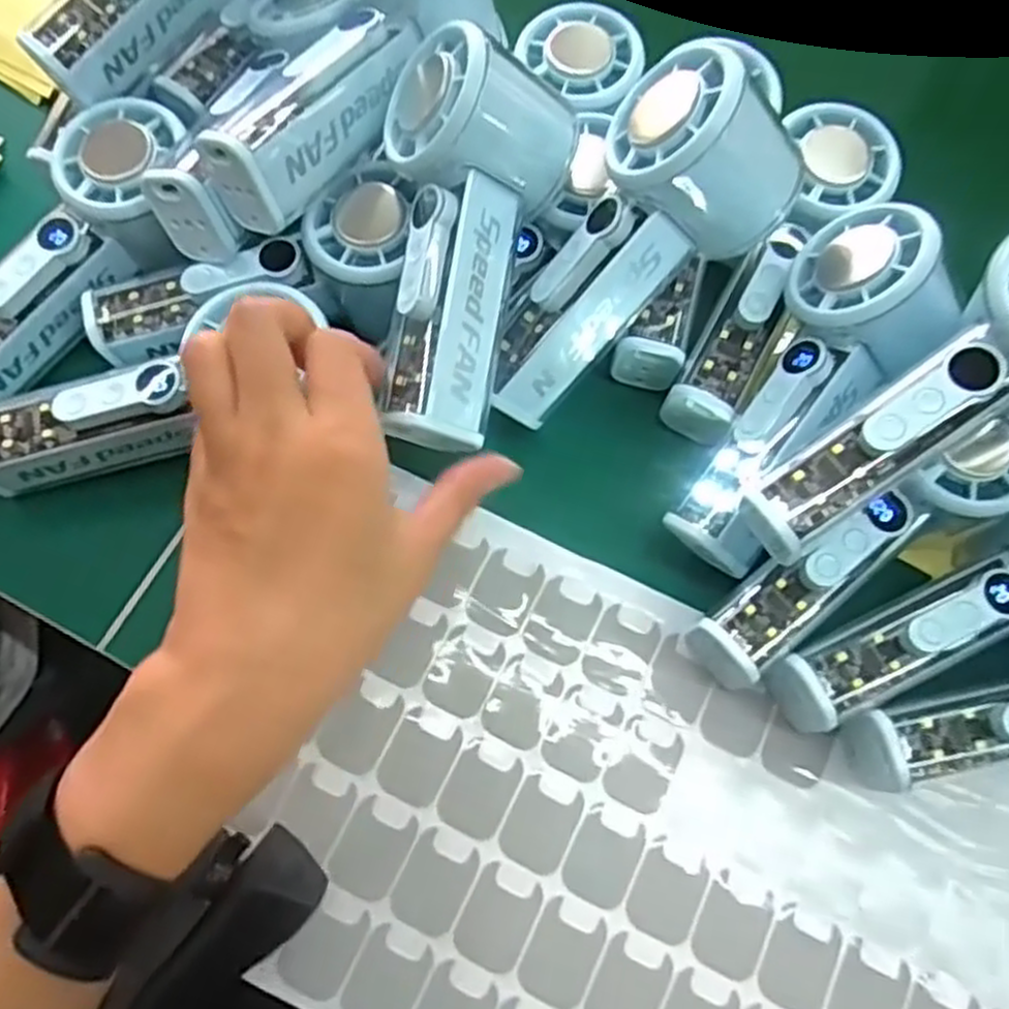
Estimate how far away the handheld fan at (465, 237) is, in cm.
30.3
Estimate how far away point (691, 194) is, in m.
0.295
